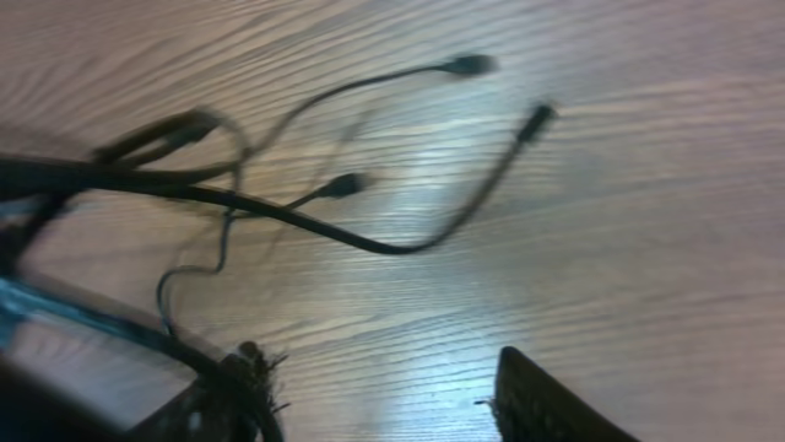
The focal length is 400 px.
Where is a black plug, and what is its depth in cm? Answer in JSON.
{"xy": [475, 65], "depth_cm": 32.3}
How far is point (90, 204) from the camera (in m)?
0.408
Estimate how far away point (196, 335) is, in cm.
40.9
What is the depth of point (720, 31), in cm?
29.0
